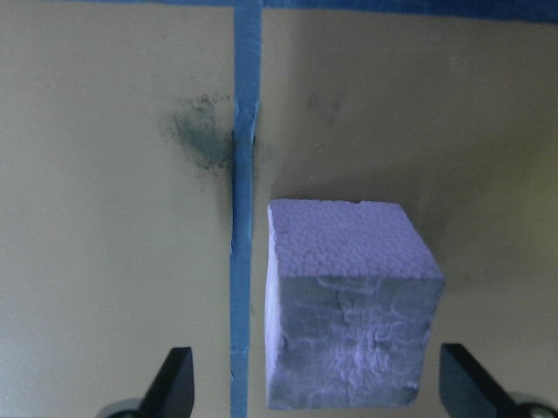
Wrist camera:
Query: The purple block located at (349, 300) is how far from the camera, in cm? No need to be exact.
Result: approx. 13 cm
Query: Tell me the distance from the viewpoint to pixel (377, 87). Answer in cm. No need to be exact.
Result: approx. 16 cm
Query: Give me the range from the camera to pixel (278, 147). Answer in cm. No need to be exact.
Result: approx. 17 cm
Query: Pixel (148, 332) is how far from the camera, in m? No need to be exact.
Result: approx. 0.21 m
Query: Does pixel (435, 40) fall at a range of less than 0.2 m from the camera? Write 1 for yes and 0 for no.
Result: 1
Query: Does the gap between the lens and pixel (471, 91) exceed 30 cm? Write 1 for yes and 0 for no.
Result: 0
